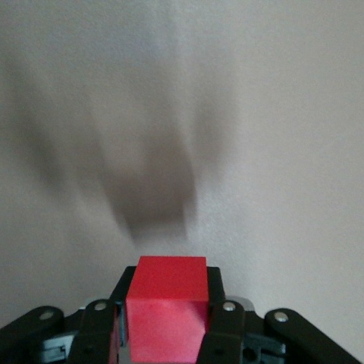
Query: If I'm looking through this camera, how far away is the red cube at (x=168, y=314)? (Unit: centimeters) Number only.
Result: 11.5
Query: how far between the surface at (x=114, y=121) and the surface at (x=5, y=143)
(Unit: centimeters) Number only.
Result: 6.4
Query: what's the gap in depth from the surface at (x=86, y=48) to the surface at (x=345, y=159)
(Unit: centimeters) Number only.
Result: 2.7
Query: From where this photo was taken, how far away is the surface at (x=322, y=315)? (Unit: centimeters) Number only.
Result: 22.7
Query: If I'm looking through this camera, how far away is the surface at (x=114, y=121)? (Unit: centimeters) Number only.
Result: 17.0
